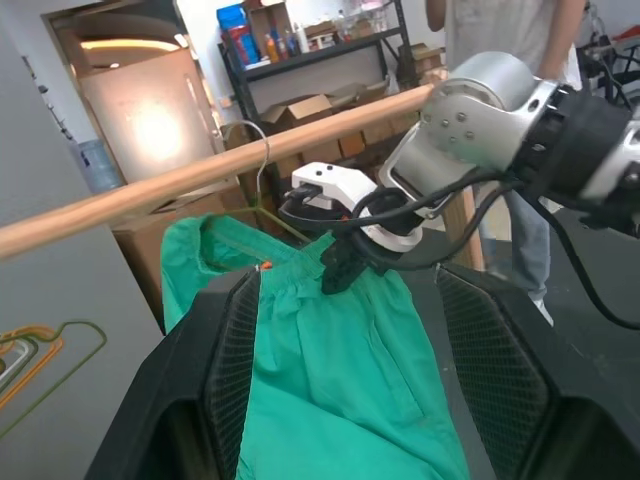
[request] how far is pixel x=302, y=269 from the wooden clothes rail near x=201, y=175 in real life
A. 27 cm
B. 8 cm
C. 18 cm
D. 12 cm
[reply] D
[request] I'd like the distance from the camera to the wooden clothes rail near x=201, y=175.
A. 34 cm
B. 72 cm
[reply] A
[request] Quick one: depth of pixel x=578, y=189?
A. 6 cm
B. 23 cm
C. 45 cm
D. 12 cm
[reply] B
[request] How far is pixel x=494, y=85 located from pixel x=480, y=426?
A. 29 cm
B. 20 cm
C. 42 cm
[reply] B
